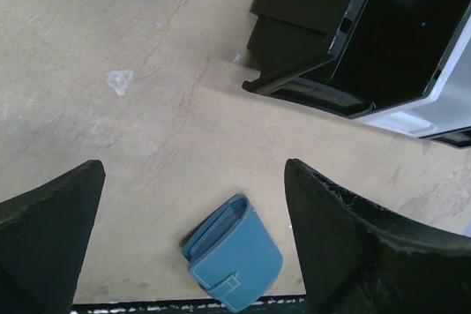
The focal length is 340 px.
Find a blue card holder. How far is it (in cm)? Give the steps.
Pixel: (234, 256)
Opposite edges: (199, 284), (266, 231)
Size in pixels = √((266 − 199)² + (284 − 231)²) = 85 px
Real size ≈ 7.4 cm
Distance = focal length × real size / size in pixels = 340 × 7.4 / 85 = 29.6 cm
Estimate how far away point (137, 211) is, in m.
0.26
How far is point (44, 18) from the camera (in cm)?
17.8
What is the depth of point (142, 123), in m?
0.23
